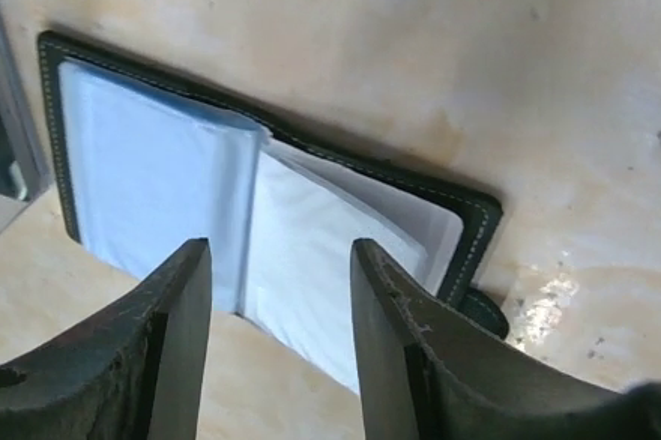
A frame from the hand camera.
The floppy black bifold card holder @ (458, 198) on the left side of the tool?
No.
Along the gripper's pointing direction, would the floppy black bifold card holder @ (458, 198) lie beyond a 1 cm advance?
Yes.
